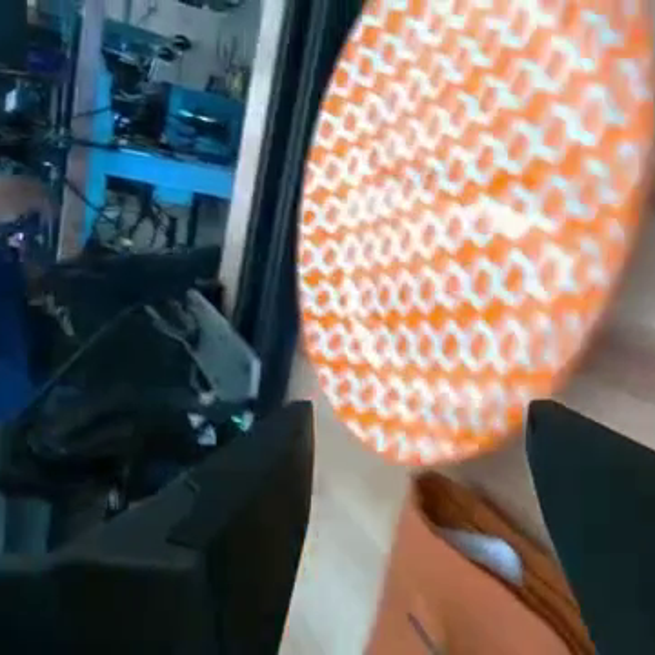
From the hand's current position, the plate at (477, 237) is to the right.
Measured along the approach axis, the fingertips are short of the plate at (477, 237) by 0.129 m.
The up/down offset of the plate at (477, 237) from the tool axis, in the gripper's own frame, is 0.008 m up.
